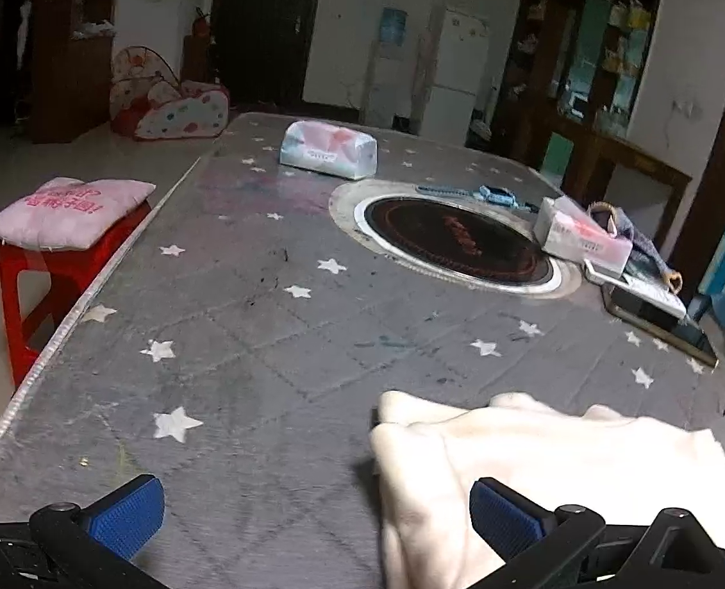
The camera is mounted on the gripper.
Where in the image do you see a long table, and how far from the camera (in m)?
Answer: (251, 331), 0.311 m
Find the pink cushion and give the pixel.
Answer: (68, 212)
